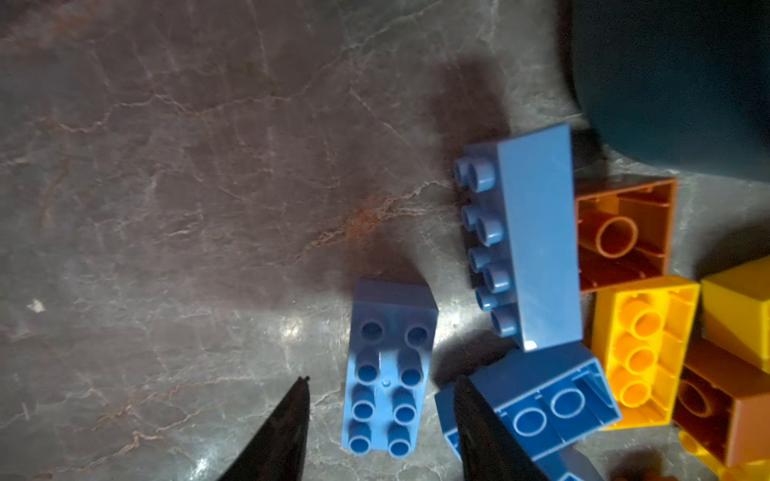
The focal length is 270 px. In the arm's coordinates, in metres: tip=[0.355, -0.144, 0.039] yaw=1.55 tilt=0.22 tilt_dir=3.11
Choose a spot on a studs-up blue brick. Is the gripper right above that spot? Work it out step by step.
Studs-up blue brick: pixel (387, 371)
Where the gripper would land: (379, 379)
Offset right in the image ≈ 0.003 m
Offset up in the image ≈ 0.001 m
Image right, in the arm's axes = (cos(yaw), sin(yaw)) = (cos(1.55), sin(1.55)) = (0.021, 1.000)
Image up, in the arm's axes = (-sin(yaw), cos(yaw)) = (-1.000, 0.021)
Move = offset right * image right + offset up * image up = 0.003 * (0.021, 1.000) + 0.001 * (-1.000, 0.021) = (-0.001, 0.003) m
Goal = tip + move = (0.355, -0.144) + (-0.001, 0.003) = (0.354, -0.141) m
Distance to move = sqrt((-0.001)^2 + 0.003^2) = 0.003 m
Lined up (within 0.02 m)? 0.003 < 0.02, so yes
